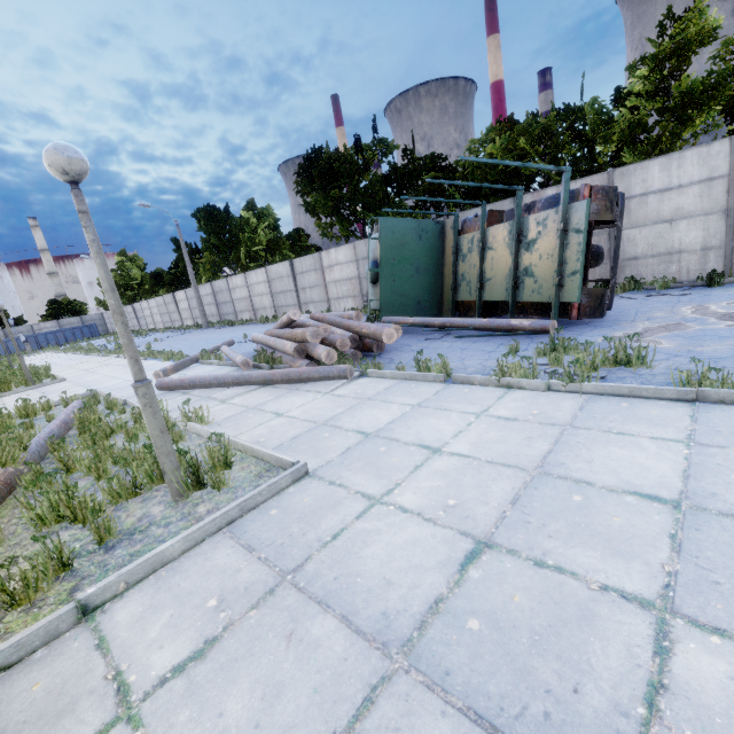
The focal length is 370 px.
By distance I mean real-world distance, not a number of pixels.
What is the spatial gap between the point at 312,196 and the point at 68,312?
56.7 m

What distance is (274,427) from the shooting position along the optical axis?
18.1 ft

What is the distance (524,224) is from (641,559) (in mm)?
8353

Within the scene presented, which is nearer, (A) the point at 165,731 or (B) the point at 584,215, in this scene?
(A) the point at 165,731

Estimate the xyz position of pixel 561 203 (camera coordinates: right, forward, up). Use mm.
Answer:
(4039, 7625, 3396)

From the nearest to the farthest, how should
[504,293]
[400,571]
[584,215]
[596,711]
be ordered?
[596,711] → [400,571] → [584,215] → [504,293]

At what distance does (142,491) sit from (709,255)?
582 inches

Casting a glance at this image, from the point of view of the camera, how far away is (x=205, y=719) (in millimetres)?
1800

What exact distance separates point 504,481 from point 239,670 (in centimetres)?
236

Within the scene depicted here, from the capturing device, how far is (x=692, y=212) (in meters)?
10.6

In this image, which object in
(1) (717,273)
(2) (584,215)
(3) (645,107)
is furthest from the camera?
(3) (645,107)

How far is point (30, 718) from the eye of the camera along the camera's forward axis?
196 cm

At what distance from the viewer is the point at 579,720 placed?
5.05 feet

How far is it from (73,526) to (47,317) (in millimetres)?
70360

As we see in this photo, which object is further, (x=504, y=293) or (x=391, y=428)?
(x=504, y=293)

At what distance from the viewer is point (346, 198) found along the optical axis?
20469 millimetres

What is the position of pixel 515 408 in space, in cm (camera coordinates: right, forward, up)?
(188, 464, -53)

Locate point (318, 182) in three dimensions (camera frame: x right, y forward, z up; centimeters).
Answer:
(-290, 2181, 1094)

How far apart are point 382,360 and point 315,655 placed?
6.71m

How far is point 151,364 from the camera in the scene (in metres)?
15.2

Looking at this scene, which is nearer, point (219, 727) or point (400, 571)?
point (219, 727)

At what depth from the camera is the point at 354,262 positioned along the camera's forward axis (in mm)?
19938

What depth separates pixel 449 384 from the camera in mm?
5992
